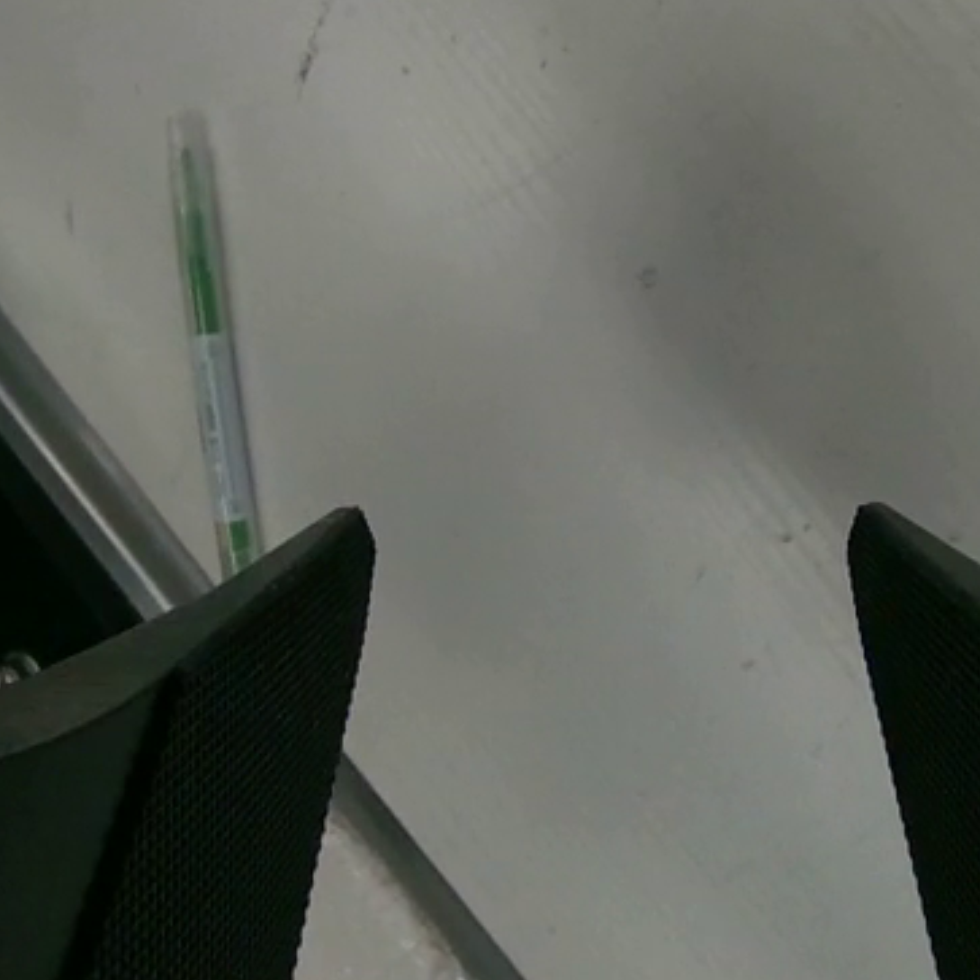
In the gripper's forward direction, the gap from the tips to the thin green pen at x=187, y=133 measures 12.9 cm.
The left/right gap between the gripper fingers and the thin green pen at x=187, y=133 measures 10.5 cm left.
